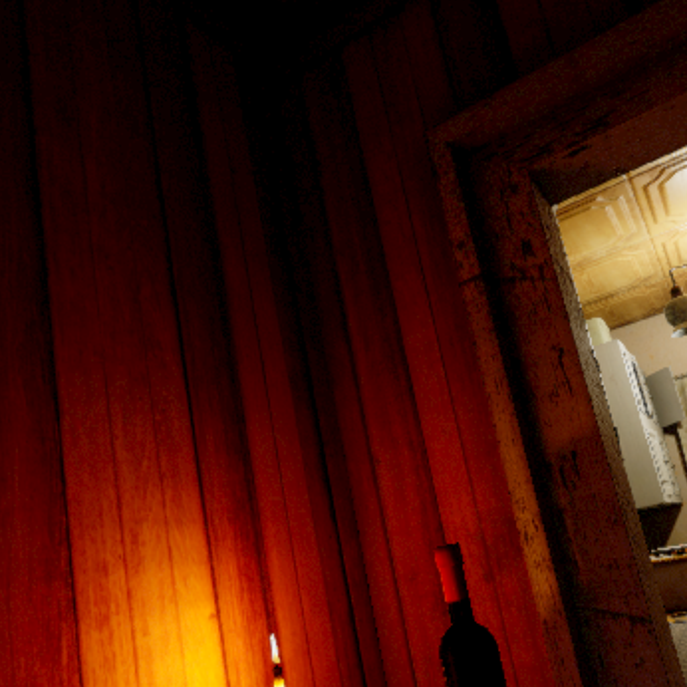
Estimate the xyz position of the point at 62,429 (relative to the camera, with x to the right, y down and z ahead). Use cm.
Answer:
(-46, 15, 104)

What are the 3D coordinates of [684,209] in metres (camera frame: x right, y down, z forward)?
(1.94, -0.74, 3.69)

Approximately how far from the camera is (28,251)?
1.13 m

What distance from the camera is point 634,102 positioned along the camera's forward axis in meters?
1.46

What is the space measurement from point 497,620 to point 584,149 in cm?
112

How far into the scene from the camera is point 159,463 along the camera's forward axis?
1.18 m

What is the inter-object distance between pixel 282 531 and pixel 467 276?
73cm

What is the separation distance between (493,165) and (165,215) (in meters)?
0.78

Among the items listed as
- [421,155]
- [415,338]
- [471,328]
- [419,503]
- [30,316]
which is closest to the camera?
[30,316]

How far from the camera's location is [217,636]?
1.14 m

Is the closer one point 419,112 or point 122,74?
point 122,74

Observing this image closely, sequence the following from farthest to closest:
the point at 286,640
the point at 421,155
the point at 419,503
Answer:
the point at 421,155 > the point at 419,503 > the point at 286,640

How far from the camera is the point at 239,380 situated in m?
1.47

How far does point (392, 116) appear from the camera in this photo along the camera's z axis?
1896 mm

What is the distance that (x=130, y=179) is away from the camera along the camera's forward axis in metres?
1.41

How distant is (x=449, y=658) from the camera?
107 cm

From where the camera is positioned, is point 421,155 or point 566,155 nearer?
point 566,155

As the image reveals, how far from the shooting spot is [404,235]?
1.79m

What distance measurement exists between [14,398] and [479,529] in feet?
3.41

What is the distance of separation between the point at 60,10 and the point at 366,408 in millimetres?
1104

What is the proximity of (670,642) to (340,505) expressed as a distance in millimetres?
836

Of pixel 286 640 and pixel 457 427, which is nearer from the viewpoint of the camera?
pixel 286 640

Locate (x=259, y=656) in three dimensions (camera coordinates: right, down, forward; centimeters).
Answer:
(-17, 63, 121)
